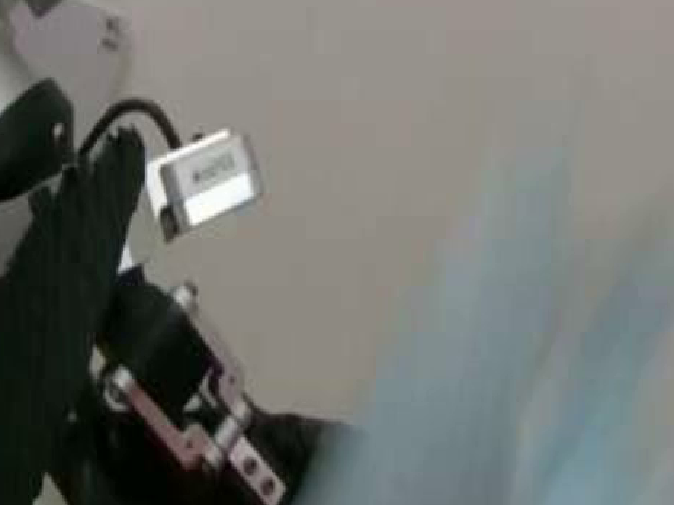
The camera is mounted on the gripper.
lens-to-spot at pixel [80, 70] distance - 103.5 centimetres
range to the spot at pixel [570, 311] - 56.9 centimetres
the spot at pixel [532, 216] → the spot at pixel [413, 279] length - 13.1 centimetres
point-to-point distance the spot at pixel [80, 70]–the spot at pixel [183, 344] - 86.9 centimetres
